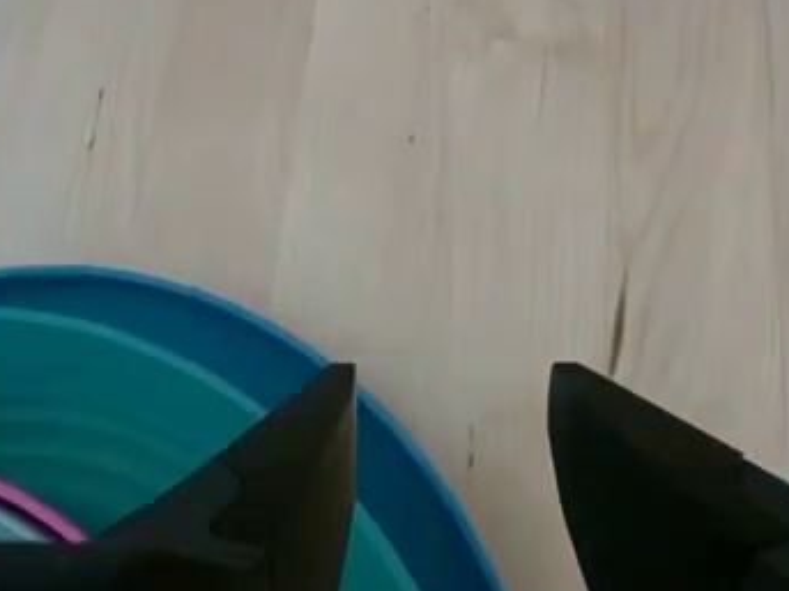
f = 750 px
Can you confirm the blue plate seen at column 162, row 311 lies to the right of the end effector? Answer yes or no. no
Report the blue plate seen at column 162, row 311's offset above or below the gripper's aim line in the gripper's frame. The up/down move of the end effector in its own frame that lines it up with the blue plate seen at column 162, row 311 is 1.1 inches down.
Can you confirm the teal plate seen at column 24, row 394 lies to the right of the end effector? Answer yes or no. no
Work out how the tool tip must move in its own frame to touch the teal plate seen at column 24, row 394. The gripper should go 4.1 inches left, 1.7 inches down and 2.8 inches forward.
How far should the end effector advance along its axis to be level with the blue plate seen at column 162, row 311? Still 3.7 inches.
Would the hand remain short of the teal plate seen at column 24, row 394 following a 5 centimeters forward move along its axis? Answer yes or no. yes
